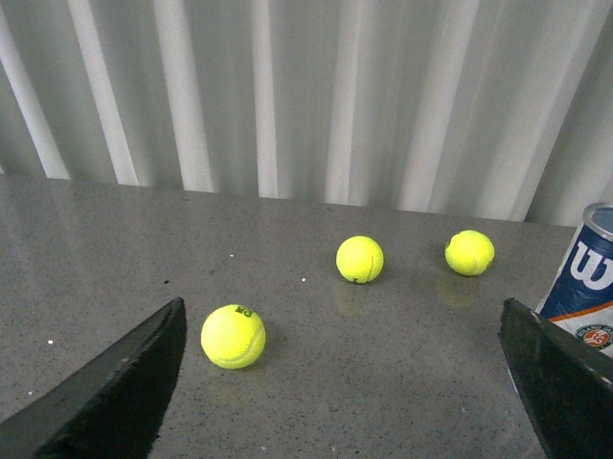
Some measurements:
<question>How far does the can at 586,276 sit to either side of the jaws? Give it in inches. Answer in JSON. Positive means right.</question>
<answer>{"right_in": 8.6}</answer>
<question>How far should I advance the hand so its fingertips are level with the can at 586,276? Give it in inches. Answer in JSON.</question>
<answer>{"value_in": 6.7}</answer>
